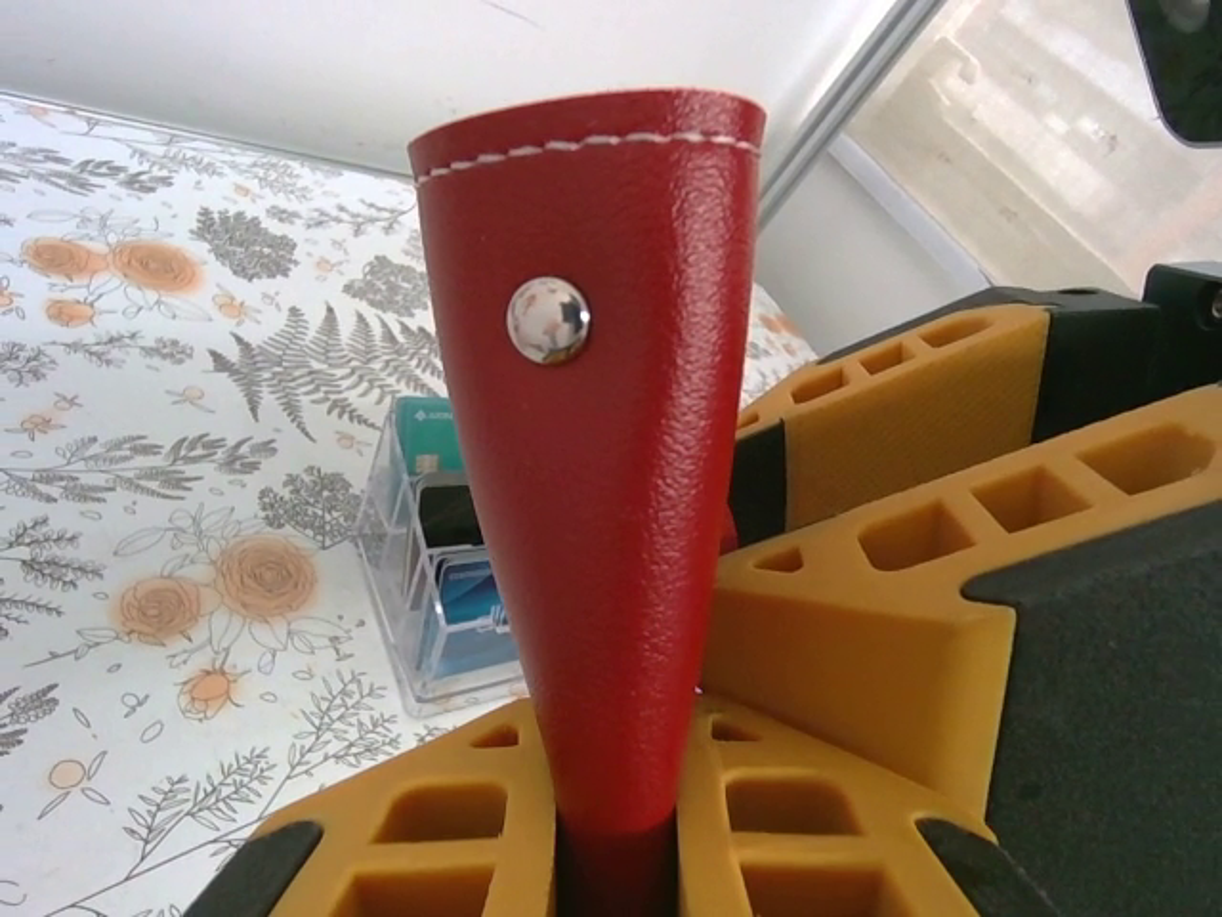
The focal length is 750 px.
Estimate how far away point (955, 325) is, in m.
0.125
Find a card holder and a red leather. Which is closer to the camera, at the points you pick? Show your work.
Card holder: pixel (443, 619), depth: about 29.7 cm
Red leather: pixel (596, 457), depth: about 5.5 cm
Comparison: 5.5 < 29.7
Closer to the camera: red leather
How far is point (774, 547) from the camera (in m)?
0.090
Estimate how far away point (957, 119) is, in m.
0.772
